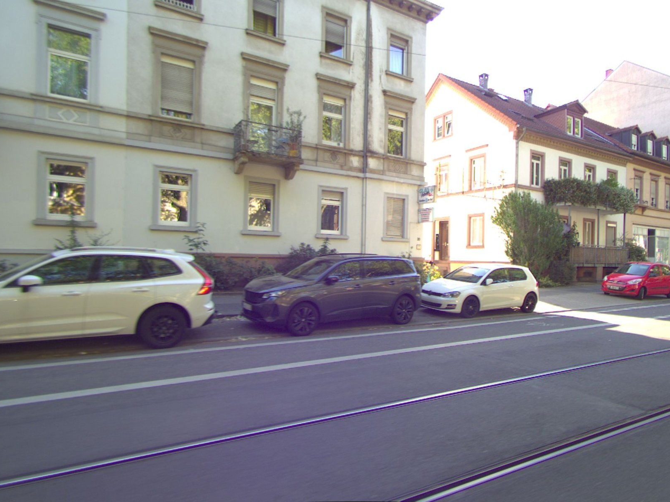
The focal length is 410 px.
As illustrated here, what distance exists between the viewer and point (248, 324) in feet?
29.9

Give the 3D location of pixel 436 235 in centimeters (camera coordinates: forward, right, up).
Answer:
(2758, 695, 99)

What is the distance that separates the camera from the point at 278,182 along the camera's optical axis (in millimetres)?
15555

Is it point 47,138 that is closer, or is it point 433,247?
point 47,138

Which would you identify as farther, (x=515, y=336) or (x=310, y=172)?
(x=310, y=172)

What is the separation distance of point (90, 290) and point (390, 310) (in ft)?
20.5

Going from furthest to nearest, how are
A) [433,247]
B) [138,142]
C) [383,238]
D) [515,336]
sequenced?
[433,247] > [383,238] > [138,142] > [515,336]

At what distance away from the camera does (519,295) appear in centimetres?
1253

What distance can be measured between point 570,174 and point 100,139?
21.8 metres

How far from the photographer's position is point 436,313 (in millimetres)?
11559

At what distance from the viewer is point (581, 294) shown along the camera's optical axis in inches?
641

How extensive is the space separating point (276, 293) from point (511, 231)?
1685cm

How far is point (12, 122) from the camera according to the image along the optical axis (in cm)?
1183

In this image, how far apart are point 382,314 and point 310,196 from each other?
6852 mm

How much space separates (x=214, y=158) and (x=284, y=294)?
7.72 m

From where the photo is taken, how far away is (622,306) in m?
13.2

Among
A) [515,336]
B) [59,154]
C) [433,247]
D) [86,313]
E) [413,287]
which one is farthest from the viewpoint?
[433,247]

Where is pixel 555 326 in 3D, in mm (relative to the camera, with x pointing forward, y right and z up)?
(8932, 4940, -1624)

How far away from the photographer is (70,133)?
40.8 feet

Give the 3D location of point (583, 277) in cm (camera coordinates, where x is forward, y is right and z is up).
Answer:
(2392, 1501, -152)

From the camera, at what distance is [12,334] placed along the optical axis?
6.45 meters

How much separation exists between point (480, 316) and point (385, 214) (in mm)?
7439

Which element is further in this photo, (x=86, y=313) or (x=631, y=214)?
(x=631, y=214)
